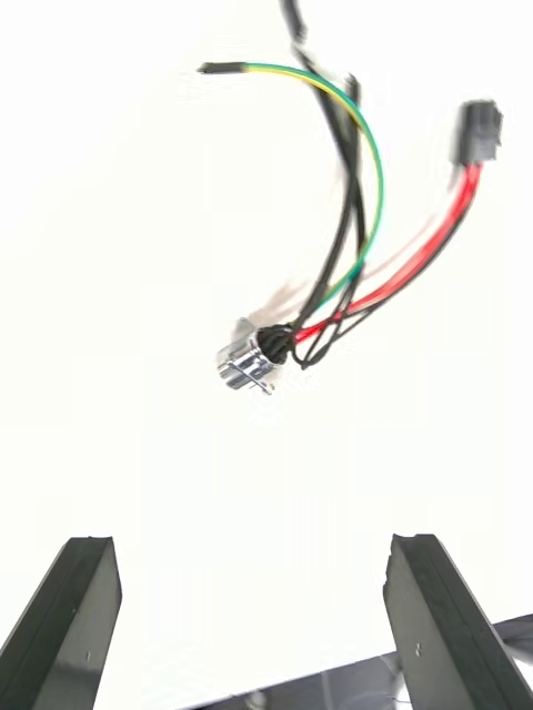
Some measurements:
**The point at [264, 625] or the point at [489, 308]: which one is farther away from the camera?
A) the point at [489, 308]
B) the point at [264, 625]**
B)

**Which one is more in the foreground, the point at [430, 407] or the point at [222, 97]?
A) the point at [222, 97]
B) the point at [430, 407]**
A)

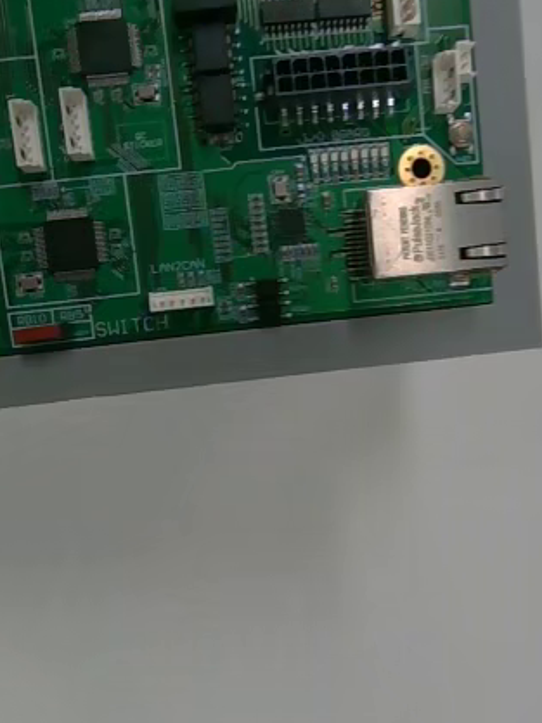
**The point at [134, 147] or the point at [468, 457]: which one is farther away from the camera?
A) the point at [468, 457]
B) the point at [134, 147]**
A)

**Which one is more in the foreground, the point at [449, 52] or the point at [73, 654]?
A) the point at [449, 52]
B) the point at [73, 654]**
A)

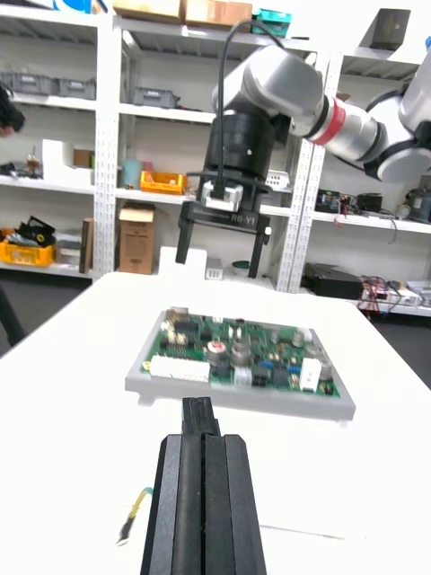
**The point at [132, 66] or the point at [268, 530]: which one is farther away from the camera?
A) the point at [268, 530]
B) the point at [132, 66]**
B)

**Which one is more in the foreground, the point at [205, 256] or the point at [265, 135]?
A) the point at [205, 256]
B) the point at [265, 135]**
B)

